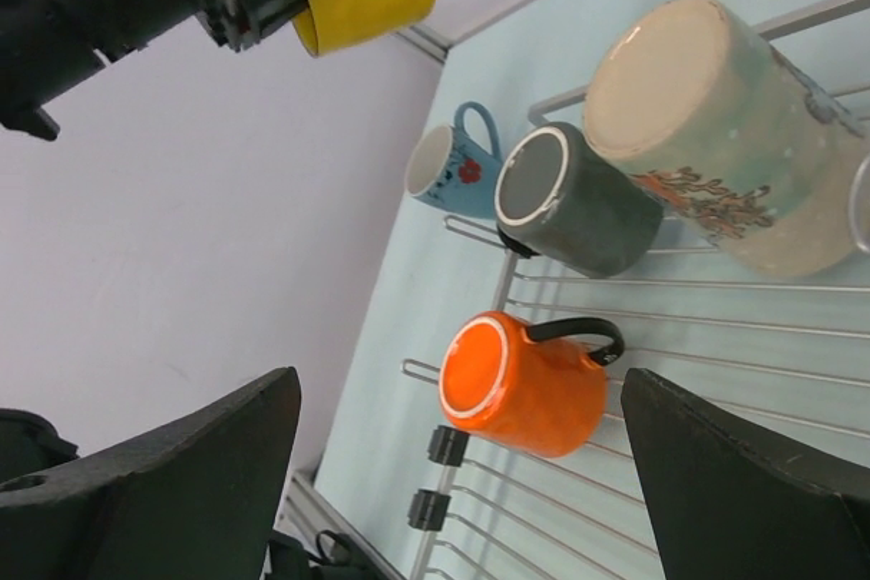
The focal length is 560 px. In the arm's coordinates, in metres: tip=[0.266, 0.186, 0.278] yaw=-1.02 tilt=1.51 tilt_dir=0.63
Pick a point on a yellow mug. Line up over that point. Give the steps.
Yellow mug: pixel (361, 3)
Where the gripper would land: (862, 514)
Offset right in the image ~ -0.066 m
Offset up in the image ~ 0.262 m
Image right, in the arm's axes = (cos(yaw), sin(yaw)) = (cos(-1.02), sin(-1.02)) = (0.523, -0.852)
Image up, in the arm's axes = (-sin(yaw), cos(yaw)) = (0.852, 0.523)
Move = offset right * image right + offset up * image up = -0.066 * (0.523, -0.852) + 0.262 * (0.852, 0.523) = (0.189, 0.193) m
New position = tip + move = (0.266, 0.186) + (0.189, 0.193) = (0.455, 0.379) m
Distance to move = sqrt(0.189**2 + 0.193**2) = 0.270 m
Lined up already (within 0.02 m)? 0.270 >= 0.02, so no
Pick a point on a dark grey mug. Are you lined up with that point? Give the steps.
Dark grey mug: pixel (565, 204)
Where the gripper would land: (862, 514)
Offset right in the image ~ -0.056 m
Offset up in the image ~ 0.181 m
Image right, in the arm's axes = (cos(yaw), sin(yaw)) = (cos(-1.02), sin(-1.02)) = (0.523, -0.852)
Image up, in the arm's axes = (-sin(yaw), cos(yaw)) = (0.852, 0.523)
Move = offset right * image right + offset up * image up = -0.056 * (0.523, -0.852) + 0.181 * (0.852, 0.523) = (0.125, 0.142) m
New position = tip + move = (0.266, 0.186) + (0.125, 0.142) = (0.391, 0.328) m
Distance to move = sqrt(0.125**2 + 0.142**2) = 0.189 m
Lined up (within 0.02 m)? 0.189 >= 0.02, so no
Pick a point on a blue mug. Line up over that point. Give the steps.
Blue mug: pixel (450, 175)
Where the gripper would land: (862, 514)
Offset right in the image ~ -0.208 m
Offset up in the image ~ 0.349 m
Image right, in the arm's axes = (cos(yaw), sin(yaw)) = (cos(-1.02), sin(-1.02)) = (0.523, -0.852)
Image up, in the arm's axes = (-sin(yaw), cos(yaw)) = (0.852, 0.523)
Move = offset right * image right + offset up * image up = -0.208 * (0.523, -0.852) + 0.349 * (0.852, 0.523) = (0.189, 0.360) m
New position = tip + move = (0.266, 0.186) + (0.189, 0.360) = (0.455, 0.546) m
Distance to move = sqrt(0.189**2 + 0.360**2) = 0.407 m
Lined up already (within 0.02 m)? 0.407 >= 0.02, so no
